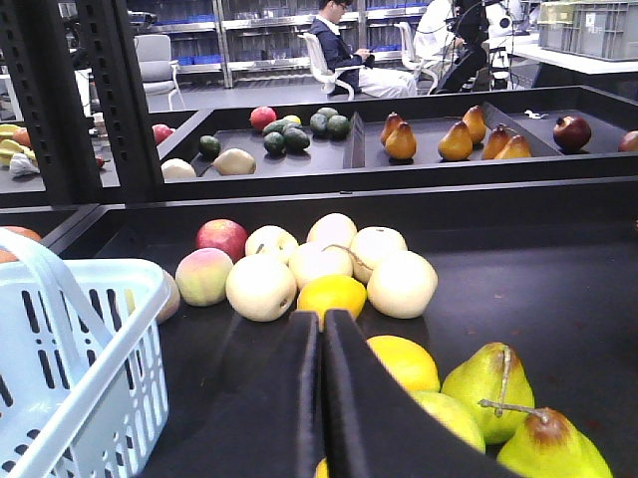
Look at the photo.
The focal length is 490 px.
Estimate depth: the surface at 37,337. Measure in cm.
47.6

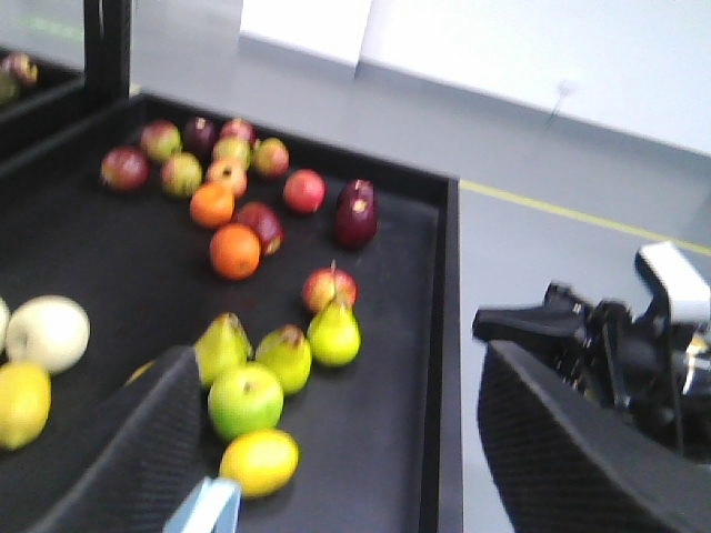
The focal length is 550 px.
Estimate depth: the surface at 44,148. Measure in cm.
92.6

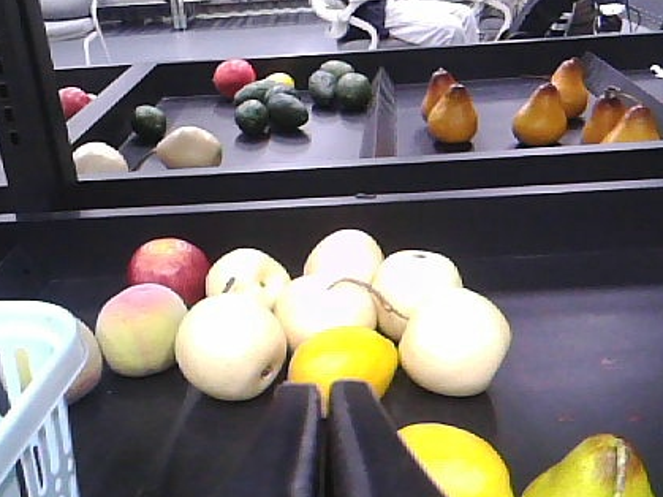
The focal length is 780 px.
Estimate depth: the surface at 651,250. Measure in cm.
81.3

